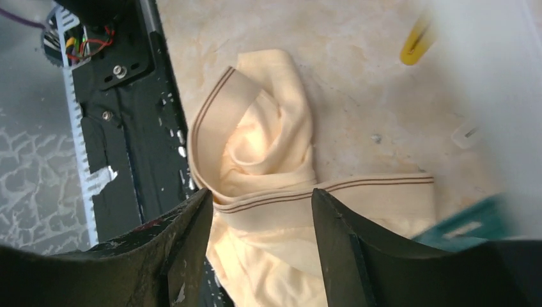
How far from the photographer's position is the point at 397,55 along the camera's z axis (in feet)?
0.792

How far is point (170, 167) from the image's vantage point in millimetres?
277

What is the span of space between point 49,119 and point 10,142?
60mm

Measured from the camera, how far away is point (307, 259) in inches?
9.02

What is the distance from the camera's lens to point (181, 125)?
11.29 inches

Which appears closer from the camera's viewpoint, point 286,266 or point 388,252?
point 388,252

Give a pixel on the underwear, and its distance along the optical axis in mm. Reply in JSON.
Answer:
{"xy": [268, 147], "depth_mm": 220}

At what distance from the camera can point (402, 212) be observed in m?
0.220

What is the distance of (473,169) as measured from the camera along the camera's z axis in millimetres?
214

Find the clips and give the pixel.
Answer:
(416, 41)

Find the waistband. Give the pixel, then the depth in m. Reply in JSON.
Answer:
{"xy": [378, 184], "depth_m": 0.223}

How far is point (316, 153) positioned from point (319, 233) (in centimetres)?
12.6

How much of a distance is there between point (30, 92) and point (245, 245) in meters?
0.327

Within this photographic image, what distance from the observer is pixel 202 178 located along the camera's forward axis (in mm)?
231

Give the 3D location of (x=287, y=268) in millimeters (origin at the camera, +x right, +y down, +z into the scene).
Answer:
(14, 96, 233)

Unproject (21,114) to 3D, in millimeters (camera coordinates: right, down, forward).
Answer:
(-303, -50, 331)

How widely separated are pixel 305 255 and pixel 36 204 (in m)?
0.300

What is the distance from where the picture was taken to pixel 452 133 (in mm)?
221

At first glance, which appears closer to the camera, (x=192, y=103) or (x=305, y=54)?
(x=305, y=54)

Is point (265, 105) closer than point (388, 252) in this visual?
No
